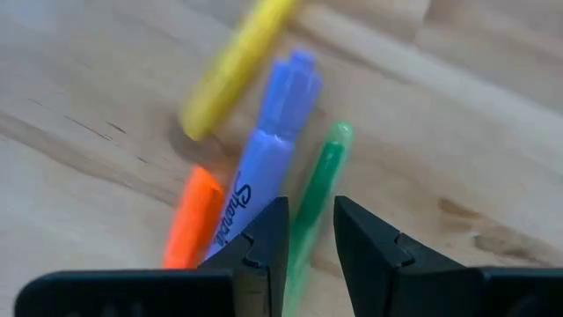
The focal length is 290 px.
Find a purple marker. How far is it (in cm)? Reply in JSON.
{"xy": [294, 86], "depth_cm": 9.6}
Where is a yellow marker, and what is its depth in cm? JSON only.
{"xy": [206, 108], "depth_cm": 10.7}
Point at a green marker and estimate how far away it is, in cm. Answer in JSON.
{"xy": [305, 224], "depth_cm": 11.4}
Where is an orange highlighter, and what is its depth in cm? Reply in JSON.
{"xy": [198, 212], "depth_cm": 11.3}
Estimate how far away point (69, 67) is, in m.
0.113
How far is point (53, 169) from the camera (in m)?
0.123
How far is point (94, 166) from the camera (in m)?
0.121
